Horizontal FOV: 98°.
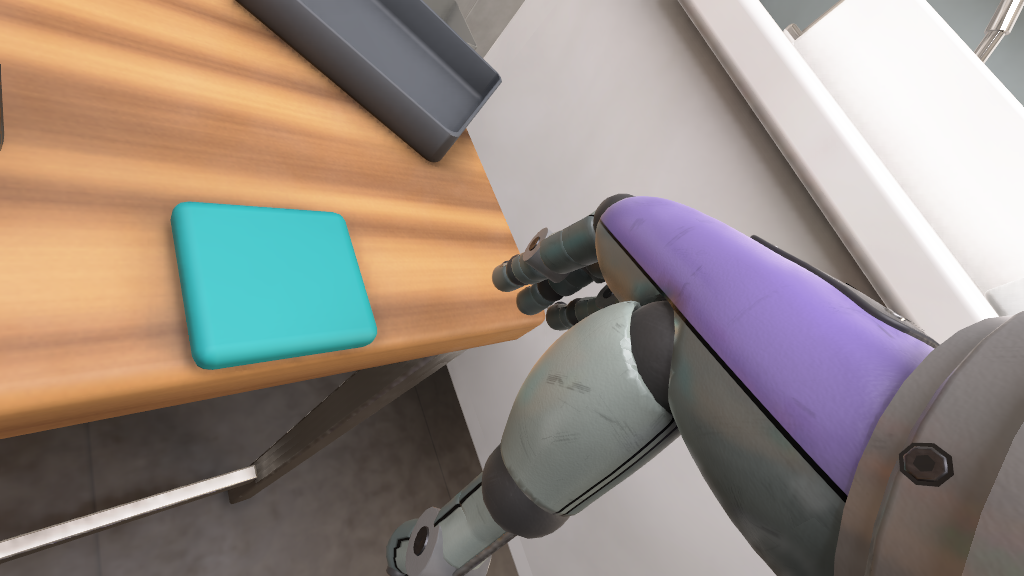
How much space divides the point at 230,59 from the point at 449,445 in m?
1.014

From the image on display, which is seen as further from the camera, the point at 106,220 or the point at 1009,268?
the point at 1009,268

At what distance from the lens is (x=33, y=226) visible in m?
0.153

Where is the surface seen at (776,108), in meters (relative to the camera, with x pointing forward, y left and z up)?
(0.381, -0.227, 0.154)

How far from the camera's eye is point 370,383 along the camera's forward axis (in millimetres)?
397

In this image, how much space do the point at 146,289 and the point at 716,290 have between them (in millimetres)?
192

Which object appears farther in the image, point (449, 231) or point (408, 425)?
point (408, 425)

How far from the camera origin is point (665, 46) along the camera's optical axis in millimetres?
476

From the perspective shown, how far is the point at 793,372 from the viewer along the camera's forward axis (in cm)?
5.8

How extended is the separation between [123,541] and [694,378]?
3.145ft

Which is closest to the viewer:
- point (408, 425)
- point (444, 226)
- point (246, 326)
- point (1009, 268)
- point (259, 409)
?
point (246, 326)

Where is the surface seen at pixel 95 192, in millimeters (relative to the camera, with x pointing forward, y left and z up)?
(169, 159, 36)

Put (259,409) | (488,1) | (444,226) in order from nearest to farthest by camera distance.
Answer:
(444,226)
(259,409)
(488,1)

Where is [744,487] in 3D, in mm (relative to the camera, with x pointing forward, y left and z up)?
(59, -31, -27)

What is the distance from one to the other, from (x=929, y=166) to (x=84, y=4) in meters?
0.697

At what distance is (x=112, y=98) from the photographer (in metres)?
0.190

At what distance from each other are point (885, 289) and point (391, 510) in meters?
0.948

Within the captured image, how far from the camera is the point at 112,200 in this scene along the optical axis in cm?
17.2

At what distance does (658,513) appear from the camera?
51.0cm

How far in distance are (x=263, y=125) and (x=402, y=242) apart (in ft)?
0.302

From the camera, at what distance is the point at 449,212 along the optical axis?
292 mm

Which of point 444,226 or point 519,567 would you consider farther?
point 519,567

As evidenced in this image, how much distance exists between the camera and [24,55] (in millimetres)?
176
